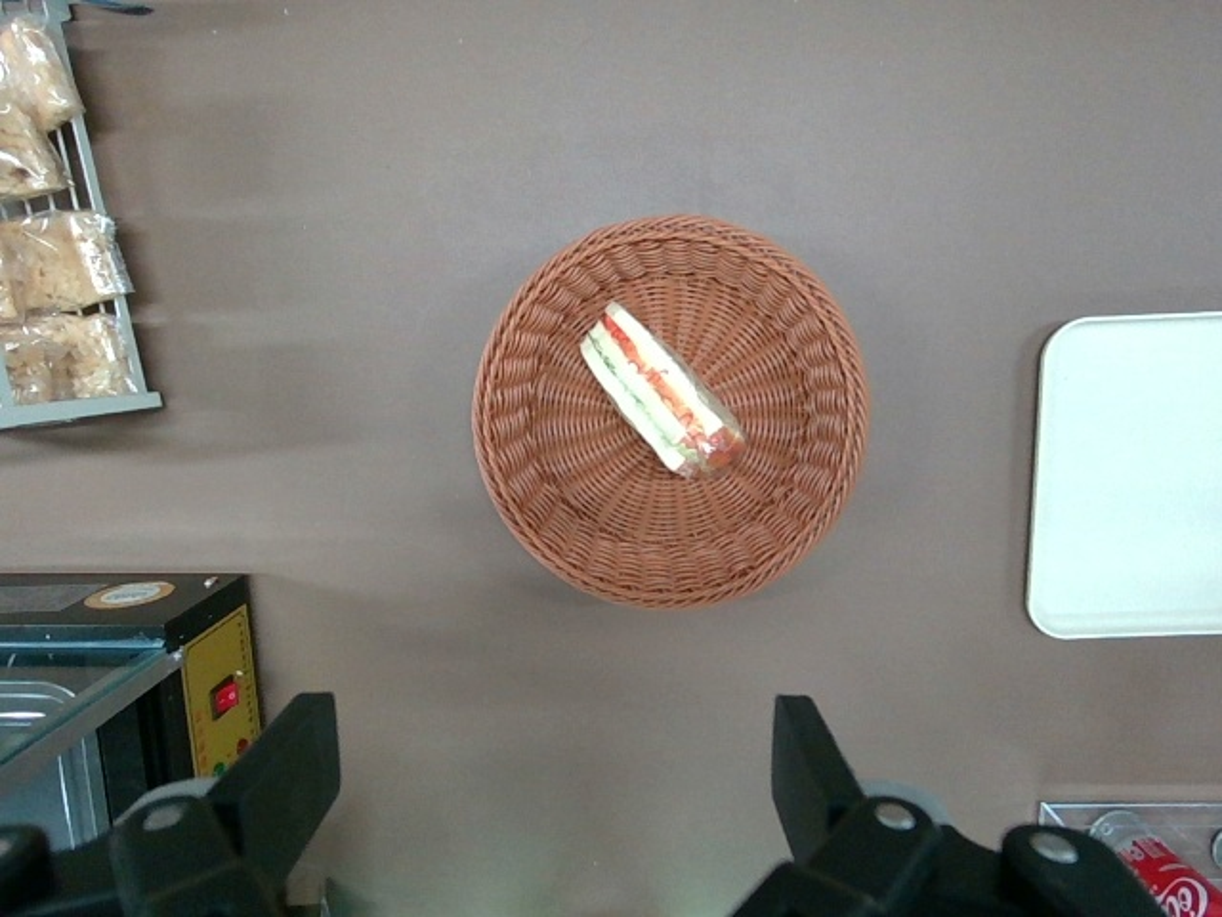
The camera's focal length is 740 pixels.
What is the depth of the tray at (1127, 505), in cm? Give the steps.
Real size ≈ 26.5 cm
Edge pixels: (1124, 318), (1124, 635)
Size in pixels = 635 − 318 = 317 px
Depth = focal length × real size / size in pixels = 740 × 26.5 / 317 = 61.9 cm
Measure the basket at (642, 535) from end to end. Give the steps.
Real size ≈ 29.2 cm
Edge pixels: (531, 553), (811, 273)
Size in pixels = √((811 − 531)² + (553 − 273)²) = 396 px
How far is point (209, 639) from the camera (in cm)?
57.9
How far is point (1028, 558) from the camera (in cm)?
61.8
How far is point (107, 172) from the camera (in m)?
0.587
